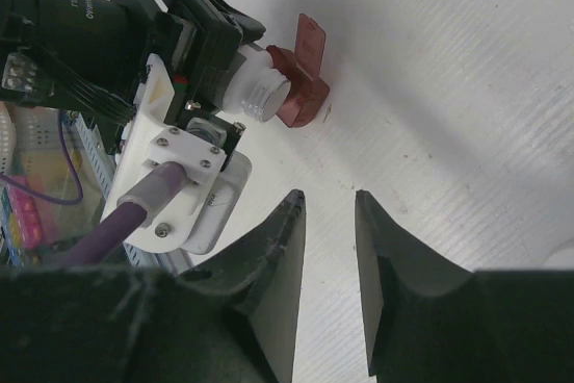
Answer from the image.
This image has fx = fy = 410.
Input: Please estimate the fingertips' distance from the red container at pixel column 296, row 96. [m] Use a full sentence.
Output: Distance from the claw tips to the red container at pixel column 296, row 96 is estimated at 0.153 m.
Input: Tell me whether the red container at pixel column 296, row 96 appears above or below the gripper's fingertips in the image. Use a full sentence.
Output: In the image, the red container at pixel column 296, row 96 is above the gripper's fingertips.
